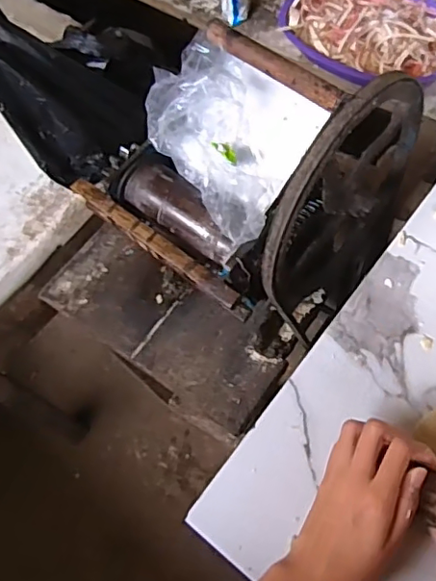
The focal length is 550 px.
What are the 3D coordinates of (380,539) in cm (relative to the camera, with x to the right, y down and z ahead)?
(11.1, 16.5, 37.0)

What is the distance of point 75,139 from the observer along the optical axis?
879 millimetres

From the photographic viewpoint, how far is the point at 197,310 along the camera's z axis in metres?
0.780

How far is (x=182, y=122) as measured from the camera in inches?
21.87

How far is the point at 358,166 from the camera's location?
53.3 centimetres

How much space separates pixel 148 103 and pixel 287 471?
14.52 inches

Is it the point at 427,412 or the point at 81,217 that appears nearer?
the point at 427,412

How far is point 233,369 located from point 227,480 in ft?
0.908

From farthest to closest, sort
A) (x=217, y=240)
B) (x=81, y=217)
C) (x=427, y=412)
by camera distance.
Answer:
(x=81, y=217), (x=217, y=240), (x=427, y=412)

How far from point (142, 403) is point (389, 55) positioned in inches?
36.67

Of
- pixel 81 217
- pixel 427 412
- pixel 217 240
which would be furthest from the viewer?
pixel 81 217

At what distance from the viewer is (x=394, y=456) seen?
0.386 metres

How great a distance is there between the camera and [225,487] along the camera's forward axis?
0.457 meters

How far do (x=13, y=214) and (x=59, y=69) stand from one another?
236mm

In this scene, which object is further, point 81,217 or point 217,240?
point 81,217

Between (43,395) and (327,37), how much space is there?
3.335 feet

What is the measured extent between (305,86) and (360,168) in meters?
0.098

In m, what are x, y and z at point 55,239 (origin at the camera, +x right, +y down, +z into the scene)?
(-0.247, -0.085, 0.909)

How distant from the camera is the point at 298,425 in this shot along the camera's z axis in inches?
18.34

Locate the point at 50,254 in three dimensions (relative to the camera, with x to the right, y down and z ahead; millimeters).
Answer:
(-255, -61, 914)

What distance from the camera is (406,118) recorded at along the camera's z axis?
53.6 cm

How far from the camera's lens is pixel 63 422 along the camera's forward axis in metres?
1.398
